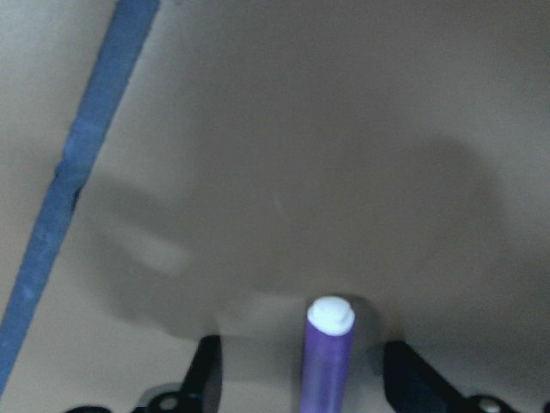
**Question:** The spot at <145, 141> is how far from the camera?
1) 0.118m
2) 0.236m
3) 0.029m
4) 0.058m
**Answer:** 1)

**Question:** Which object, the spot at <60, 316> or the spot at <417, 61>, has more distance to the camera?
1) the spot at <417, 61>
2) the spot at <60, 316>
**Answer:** 2)

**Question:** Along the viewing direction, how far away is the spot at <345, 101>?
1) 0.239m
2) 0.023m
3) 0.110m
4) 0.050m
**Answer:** 3)

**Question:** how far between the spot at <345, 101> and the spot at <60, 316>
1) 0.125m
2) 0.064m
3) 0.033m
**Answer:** 1)

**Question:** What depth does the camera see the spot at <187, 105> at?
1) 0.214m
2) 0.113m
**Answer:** 2)

